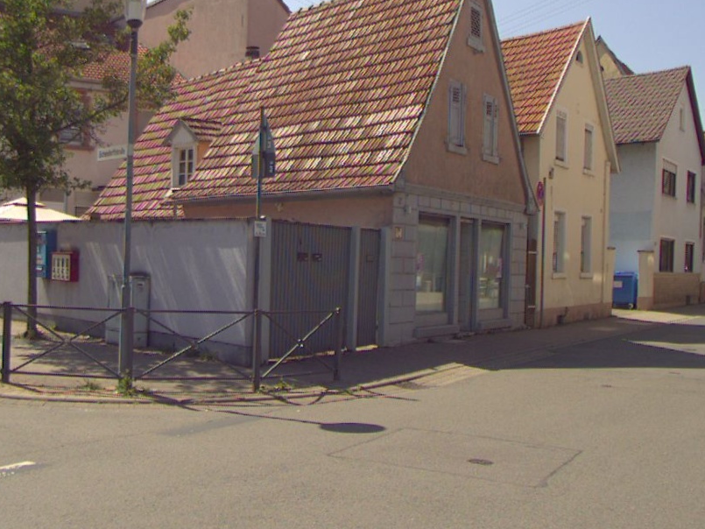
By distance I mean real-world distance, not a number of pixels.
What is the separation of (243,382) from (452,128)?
8793mm

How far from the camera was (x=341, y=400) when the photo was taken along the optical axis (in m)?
9.57

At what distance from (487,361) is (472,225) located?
17.4ft

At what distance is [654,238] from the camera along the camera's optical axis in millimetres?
34186

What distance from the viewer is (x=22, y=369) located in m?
10.3

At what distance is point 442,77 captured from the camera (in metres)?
17.3

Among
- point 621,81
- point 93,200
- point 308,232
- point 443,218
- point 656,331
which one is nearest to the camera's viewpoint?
point 308,232

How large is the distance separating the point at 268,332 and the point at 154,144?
12.9 metres

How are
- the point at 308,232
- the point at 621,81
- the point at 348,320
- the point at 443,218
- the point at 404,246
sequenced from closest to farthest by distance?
the point at 308,232
the point at 348,320
the point at 404,246
the point at 443,218
the point at 621,81

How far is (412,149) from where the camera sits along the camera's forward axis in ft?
53.2

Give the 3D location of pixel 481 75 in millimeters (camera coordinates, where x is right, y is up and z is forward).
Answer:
(2697, 3879, 18927)

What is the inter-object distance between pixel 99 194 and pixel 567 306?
1333cm

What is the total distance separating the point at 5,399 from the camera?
28.3 feet

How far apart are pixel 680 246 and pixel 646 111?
818 centimetres

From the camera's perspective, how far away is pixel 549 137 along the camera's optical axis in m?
22.9

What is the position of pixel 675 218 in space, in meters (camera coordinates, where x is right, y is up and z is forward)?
(12.87, 1.80, 36.94)

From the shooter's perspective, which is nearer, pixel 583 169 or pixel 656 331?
pixel 656 331

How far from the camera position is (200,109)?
76.5 ft

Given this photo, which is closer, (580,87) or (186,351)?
(186,351)

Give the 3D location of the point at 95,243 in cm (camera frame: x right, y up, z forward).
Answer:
(-445, 34, 1452)

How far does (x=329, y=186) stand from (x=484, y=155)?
4515 mm

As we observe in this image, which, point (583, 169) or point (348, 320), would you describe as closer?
point (348, 320)

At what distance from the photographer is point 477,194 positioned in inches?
746
